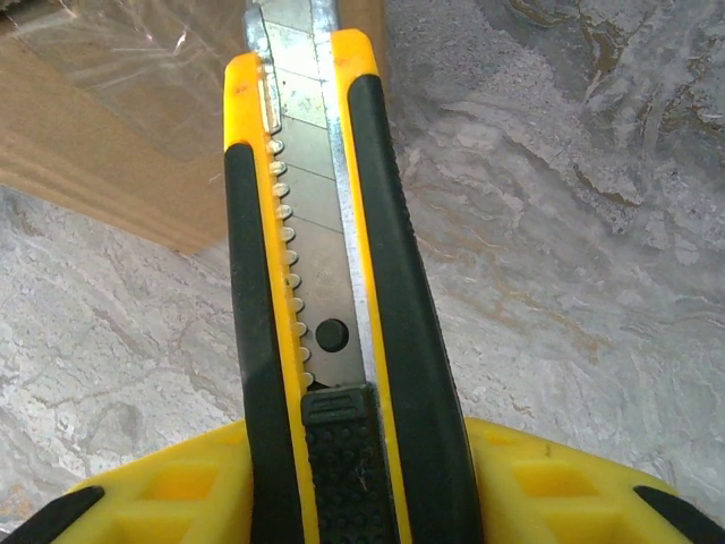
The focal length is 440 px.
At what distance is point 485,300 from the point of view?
238mm

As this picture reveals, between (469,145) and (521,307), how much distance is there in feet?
0.310

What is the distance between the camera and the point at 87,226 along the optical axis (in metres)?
0.265

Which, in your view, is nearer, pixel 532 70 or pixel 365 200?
pixel 365 200

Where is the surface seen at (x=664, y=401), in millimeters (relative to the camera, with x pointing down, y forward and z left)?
(66, 223, -153)

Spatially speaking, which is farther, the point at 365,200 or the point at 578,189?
the point at 578,189

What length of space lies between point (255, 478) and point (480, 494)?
0.035 meters

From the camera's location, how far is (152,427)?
0.247 meters

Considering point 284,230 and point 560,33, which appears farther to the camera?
point 560,33

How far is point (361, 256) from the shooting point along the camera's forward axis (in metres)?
0.071

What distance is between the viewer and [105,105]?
11.4 centimetres

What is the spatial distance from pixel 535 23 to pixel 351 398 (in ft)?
0.875

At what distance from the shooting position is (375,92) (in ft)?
0.247

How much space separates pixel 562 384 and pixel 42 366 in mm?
293

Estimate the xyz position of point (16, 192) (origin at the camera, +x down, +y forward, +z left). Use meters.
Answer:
(-0.050, 0.272, 0.216)

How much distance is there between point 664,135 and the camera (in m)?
0.239

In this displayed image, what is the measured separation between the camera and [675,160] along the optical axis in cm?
23.6

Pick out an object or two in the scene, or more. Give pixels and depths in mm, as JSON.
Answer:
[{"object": "knife", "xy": [330, 285], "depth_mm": 74}, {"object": "box", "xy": [103, 126], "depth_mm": 122}]
